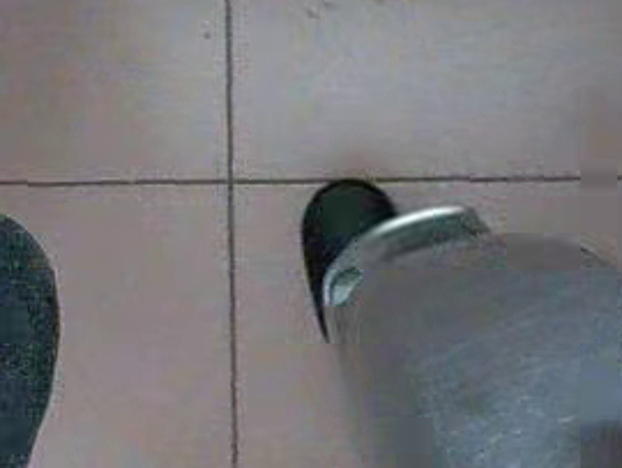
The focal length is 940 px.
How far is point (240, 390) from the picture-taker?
24.71 inches

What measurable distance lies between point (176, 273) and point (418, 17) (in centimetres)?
22.8

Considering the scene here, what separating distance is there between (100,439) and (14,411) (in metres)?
0.577

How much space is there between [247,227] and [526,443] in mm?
499

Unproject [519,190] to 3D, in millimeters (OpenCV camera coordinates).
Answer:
(134, -28, 607)

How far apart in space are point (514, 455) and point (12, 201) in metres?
0.548

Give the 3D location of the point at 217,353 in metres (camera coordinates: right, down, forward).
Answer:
(-0.062, 0.080, 0.625)

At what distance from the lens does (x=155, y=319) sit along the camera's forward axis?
2.047 ft

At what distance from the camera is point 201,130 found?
61.1 cm

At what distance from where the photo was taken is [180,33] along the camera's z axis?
606 millimetres

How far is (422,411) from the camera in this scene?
145 mm

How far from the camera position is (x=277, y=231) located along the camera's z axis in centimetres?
61.6

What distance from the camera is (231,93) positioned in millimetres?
608

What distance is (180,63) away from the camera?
23.92 inches

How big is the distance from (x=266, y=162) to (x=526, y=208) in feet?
0.561

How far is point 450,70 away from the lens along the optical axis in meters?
0.602

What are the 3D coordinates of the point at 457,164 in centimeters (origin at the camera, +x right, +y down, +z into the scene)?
(9.4, -4.5, 60.8)

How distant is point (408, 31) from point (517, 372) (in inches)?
19.12
